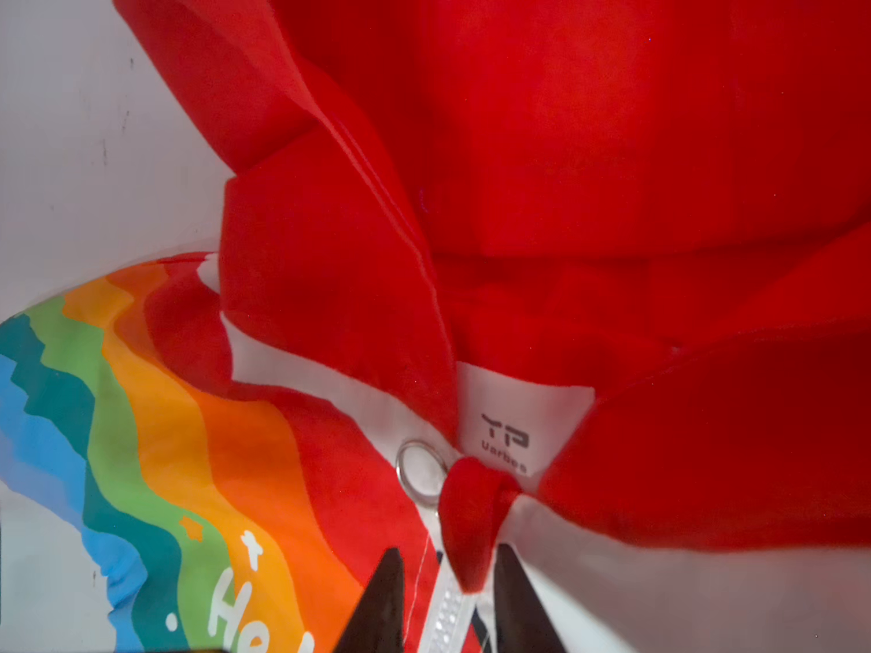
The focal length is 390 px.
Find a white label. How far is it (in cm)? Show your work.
Location: (541, 427)
Opposite edges: (508, 471), (526, 381)
Size in pixels = sqrt((526 - 508)^2 + (471 - 381)^2) = 92 px
Real size ≈ 2.7 cm
Distance = focal length * real size / size in pixels = 390 * 2.7 / 92 = 11.4 cm
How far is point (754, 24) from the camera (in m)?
0.081
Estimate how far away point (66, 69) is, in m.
0.266
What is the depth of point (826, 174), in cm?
8.2
